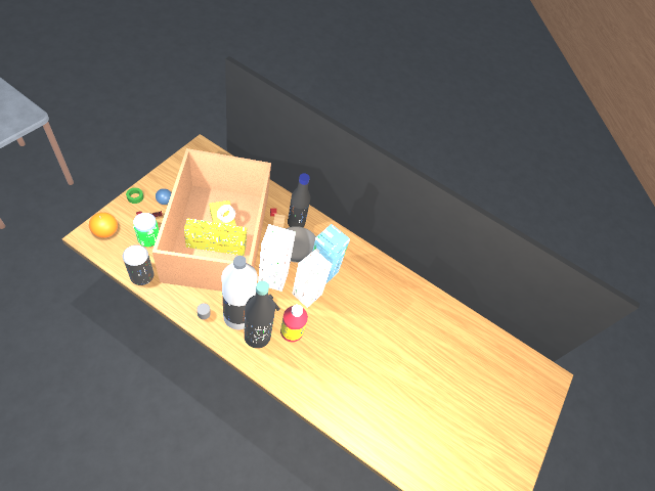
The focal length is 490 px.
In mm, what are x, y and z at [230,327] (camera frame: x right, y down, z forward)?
(-276, 234, 1404)

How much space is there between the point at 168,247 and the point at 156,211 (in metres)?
0.20

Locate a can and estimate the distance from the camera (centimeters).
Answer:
(138, 265), 133.8 centimeters

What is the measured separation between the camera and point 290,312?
1.32 metres

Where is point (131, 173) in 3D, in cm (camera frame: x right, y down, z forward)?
(-106.5, -39.3, 269.3)

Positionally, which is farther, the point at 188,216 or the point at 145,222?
the point at 188,216

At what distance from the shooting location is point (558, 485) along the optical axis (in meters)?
2.15

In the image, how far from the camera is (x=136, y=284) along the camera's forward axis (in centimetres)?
142.7

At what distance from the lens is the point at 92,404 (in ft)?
6.68

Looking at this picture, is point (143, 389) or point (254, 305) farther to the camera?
point (143, 389)

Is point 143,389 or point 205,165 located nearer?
point 205,165

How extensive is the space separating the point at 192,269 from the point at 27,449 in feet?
3.92

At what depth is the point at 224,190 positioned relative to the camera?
1.66 m

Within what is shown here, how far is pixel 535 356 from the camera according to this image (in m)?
1.51

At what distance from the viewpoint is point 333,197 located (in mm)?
1852

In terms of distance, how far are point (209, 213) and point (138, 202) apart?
222mm

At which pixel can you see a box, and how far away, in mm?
(215, 236), 1465 mm

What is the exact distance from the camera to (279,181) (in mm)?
1979

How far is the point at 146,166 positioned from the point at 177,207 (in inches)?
55.56

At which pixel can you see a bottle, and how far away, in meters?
(259, 317), 1.223 meters
